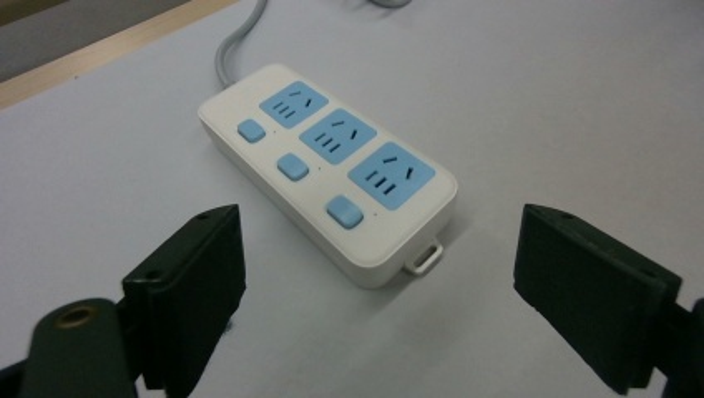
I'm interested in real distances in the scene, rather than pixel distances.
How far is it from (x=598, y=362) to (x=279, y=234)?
0.541 ft

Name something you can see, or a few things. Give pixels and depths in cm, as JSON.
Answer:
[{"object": "power strip", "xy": [327, 169], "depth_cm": 19.4}]

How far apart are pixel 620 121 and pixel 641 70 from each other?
0.07m

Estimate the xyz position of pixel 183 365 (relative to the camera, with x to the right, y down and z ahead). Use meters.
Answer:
(-0.033, 0.032, 0.069)

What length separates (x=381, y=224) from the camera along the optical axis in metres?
0.17

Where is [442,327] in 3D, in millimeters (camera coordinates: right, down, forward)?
(43, 61, 172)

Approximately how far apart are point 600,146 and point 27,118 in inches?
17.10

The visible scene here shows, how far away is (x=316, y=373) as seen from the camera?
164mm

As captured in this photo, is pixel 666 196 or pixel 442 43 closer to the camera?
pixel 666 196

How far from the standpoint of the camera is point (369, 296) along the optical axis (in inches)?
7.21

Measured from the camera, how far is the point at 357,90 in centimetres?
27.8

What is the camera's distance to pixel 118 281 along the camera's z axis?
0.658ft

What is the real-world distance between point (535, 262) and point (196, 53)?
34.2cm

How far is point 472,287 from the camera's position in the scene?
18.1cm

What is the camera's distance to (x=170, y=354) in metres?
0.07

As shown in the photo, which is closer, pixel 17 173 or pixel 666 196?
pixel 666 196

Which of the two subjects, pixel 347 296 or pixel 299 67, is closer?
pixel 347 296

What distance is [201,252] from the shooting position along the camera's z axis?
0.251ft
